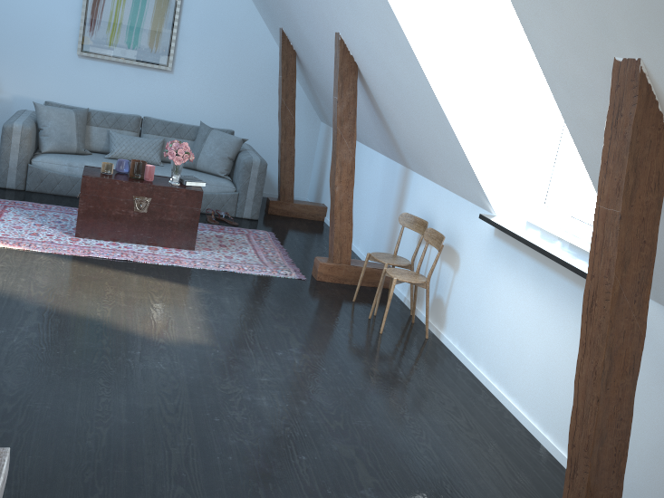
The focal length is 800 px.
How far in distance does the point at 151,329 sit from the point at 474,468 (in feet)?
6.56

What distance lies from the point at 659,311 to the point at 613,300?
0.88 metres

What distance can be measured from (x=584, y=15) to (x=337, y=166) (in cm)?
354

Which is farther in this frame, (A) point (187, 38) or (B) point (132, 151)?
(A) point (187, 38)

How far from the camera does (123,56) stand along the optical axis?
8.36 meters

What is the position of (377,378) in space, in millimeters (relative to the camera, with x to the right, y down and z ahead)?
(255, 731, 4536)

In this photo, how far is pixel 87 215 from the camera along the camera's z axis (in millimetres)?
6126

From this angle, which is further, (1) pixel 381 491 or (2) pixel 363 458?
(2) pixel 363 458

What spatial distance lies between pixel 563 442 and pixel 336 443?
1.14 meters

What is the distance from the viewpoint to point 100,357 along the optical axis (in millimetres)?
4124

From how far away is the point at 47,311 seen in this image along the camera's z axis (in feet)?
15.0

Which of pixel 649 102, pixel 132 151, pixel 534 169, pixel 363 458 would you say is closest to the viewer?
pixel 649 102

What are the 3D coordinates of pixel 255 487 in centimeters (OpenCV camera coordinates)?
(-30, 95, 321)

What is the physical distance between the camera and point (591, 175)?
128 inches

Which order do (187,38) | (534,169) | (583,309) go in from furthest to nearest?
1. (187,38)
2. (534,169)
3. (583,309)

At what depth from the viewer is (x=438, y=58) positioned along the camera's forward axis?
4.48 m

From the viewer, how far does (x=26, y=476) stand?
299 cm

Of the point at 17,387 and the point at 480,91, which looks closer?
the point at 17,387

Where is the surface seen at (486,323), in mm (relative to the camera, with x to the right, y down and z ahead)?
(927, 447, 4821)

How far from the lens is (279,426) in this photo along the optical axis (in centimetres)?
375

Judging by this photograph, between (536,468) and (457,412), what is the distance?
580 mm

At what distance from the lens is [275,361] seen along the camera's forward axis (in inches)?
177

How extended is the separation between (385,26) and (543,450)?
2.50 metres
